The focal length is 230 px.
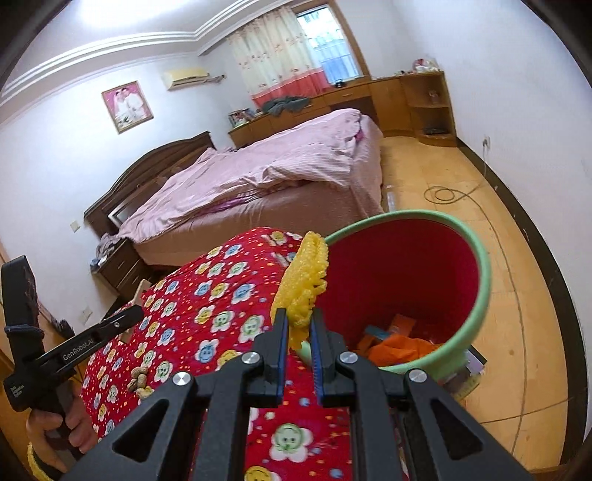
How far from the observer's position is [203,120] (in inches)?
108.46

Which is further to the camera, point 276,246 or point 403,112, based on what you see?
point 403,112

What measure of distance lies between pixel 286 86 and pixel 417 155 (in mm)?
2248

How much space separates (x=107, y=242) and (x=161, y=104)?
6.426 ft

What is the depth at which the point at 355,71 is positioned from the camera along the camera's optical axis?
7.974 ft

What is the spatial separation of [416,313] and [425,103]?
2512 millimetres

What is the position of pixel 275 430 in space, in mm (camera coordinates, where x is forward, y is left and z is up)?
(159, 19, -154)

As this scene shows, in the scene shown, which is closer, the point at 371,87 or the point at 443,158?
the point at 443,158

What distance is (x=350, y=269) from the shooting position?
1.160 ft

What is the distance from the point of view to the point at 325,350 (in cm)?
8.3

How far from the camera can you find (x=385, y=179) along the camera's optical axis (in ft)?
5.42

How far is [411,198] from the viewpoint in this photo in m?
1.32

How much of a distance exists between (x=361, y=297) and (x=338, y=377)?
1.064ft

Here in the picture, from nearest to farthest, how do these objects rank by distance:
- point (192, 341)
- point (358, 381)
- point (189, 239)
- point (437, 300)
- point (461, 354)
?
point (358, 381)
point (461, 354)
point (192, 341)
point (437, 300)
point (189, 239)

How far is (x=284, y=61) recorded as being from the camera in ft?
7.93

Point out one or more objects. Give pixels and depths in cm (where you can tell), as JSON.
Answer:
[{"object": "green bin", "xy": [481, 296], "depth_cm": 14.9}, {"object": "cable", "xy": [443, 192]}, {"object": "yellow foam net", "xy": [304, 283]}]

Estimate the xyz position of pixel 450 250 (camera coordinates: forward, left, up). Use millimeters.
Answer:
(248, -200, 9)

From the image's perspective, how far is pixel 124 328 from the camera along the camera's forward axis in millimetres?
161
